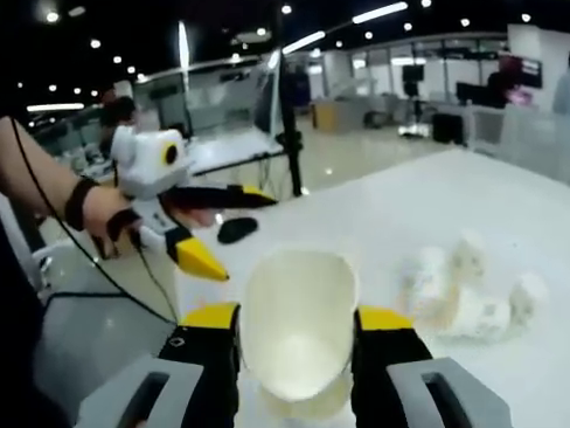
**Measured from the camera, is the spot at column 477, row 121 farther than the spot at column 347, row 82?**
No.

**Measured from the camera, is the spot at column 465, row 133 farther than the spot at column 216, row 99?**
No.

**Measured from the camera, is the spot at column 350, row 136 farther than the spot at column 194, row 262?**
Yes.

